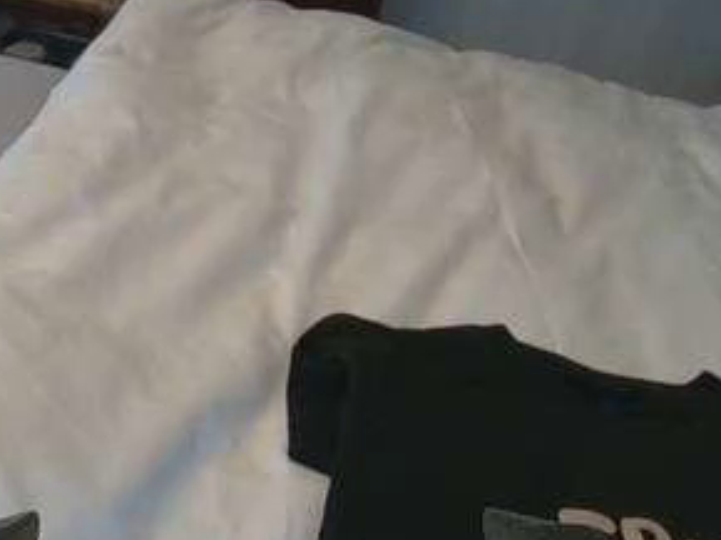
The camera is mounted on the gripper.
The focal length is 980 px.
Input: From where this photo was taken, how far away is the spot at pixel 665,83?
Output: Estimated at 385.6 cm.
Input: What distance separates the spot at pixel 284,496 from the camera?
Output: Around 54.0 cm.
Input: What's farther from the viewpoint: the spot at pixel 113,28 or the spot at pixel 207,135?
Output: It's the spot at pixel 113,28.
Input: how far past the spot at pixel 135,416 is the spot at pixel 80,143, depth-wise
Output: The spot at pixel 80,143 is 30.7 cm farther back.
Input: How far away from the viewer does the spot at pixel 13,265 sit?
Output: 63.0 cm, roughly.
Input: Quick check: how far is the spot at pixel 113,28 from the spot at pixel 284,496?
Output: roughly 87.0 cm
